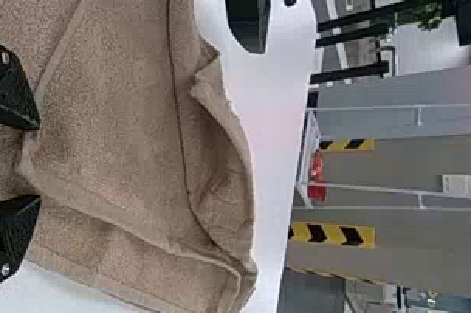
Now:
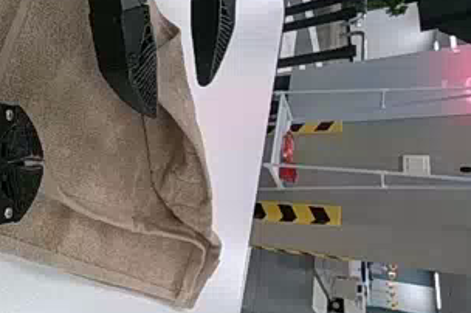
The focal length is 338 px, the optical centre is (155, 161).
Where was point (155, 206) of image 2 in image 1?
[191, 228]
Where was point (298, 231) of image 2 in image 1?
[328, 252]
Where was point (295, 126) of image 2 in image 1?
[323, 143]
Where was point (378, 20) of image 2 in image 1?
[410, 35]
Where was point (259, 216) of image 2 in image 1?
[289, 236]
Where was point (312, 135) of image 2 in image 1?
[342, 153]
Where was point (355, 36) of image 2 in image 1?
[385, 51]
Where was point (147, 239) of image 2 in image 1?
[182, 262]
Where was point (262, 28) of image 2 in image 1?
[295, 47]
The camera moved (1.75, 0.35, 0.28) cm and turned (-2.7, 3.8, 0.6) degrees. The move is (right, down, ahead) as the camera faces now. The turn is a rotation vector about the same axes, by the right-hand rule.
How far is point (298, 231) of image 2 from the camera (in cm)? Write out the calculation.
In image 1: (328, 252)
Lens distortion: small
Corrected for the turn = (328, 252) rotated by (2.7, -3.8, -0.6) degrees = (300, 231)
Disparity in x = 300 - 298 = 2 px, too small to triangulate
Depth ~ 227.7 cm
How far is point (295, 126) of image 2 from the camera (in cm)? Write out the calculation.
In image 1: (323, 143)
Lens distortion: small
Corrected for the turn = (323, 143) rotated by (2.7, -3.8, -0.6) degrees = (296, 126)
Disparity in x = 296 - 295 = 1 px, too small to triangulate
Depth ~ 239.5 cm
